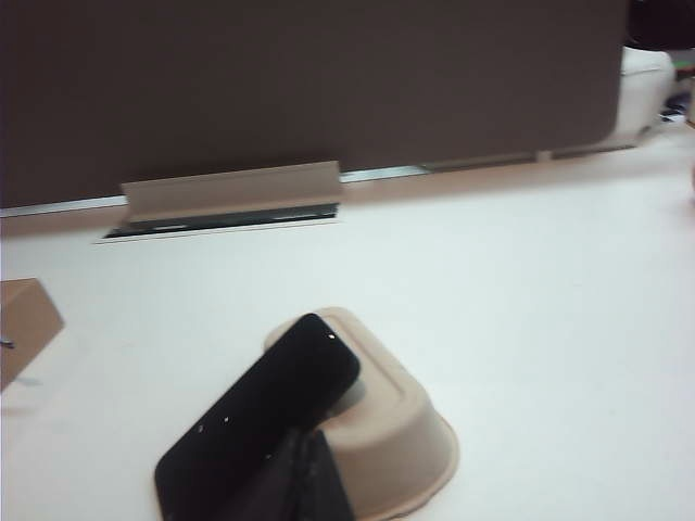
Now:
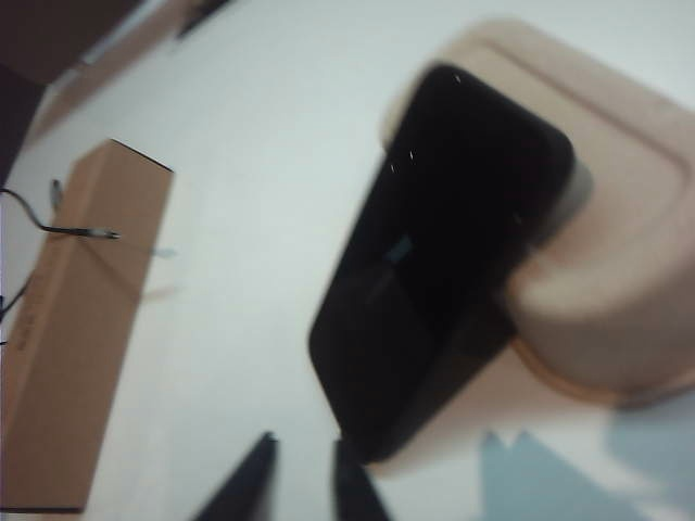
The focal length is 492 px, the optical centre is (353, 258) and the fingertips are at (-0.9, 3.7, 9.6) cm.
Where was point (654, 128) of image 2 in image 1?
[394, 375]
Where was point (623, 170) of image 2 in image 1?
[379, 389]
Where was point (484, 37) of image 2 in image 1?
[332, 314]
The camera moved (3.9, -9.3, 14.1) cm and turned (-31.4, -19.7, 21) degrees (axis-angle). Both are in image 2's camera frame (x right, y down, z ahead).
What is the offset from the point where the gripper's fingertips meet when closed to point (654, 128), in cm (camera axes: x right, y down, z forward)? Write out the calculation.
In image 1: (394, 375)
Lens distortion: small
Without the rotation = (394, 375) rotated by (31.4, 19.7, -21) degrees = (574, 37)
Disparity in y = 37 − 128 = -91 px
Pixels from centre = 37 − 258 = -221 px
Depth = (focal length × move down − pixels from centre × move ahead) / disparity = (492 × (-9.3) − (-221) × 14.1) / (-91) = (-4575.6 − (-3116.1)) / (-91) = -1459.5 / (-91) = 16.0 cm
Right of the camera = (x − centre x) × depth / focal length = (654 − 353) × 16.0 / 492 = 9.8 cm
Down from the camera = (y − centre y) × depth / focal length = (128 − 258) × 16.0 / 492 = -4.2 cm
Offset = (right, down, depth) − fingertips = (9.8, -4.2, 16.0) − (-0.9, 3.7, 9.6) = (10.7, -7.9, 6.4) cm
Is that point where the fingertips would close? no
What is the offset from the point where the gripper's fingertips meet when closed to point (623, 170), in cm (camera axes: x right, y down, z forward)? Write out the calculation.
In image 1: (379, 389)
Lens distortion: small
Without the rotation = (379, 389) rotated by (31.4, 19.7, -21) degrees = (560, 60)
Disparity in y = 60 − 170 = -110 px
Pixels from centre = 60 − 258 = -198 px
Depth = (focal length × move down − pixels from centre × move ahead) / disparity = (492 × (-9.3) − (-198) × 14.1) / (-110) = (-4575.6 − (-2791.8)) / (-110) = -1783.8 / (-110) = 16.2 cm
Right of the camera = (x − centre x) × depth / focal length = (623 − 353) × 16.2 / 492 = 8.9 cm
Down from the camera = (y − centre y) × depth / focal length = (170 − 258) × 16.2 / 492 = -2.9 cm
Offset = (right, down, depth) − fingertips = (8.9, -2.9, 16.2) − (-0.9, 3.7, 9.6) = (9.8, -6.6, 6.6) cm
Is that point where the fingertips would close? no
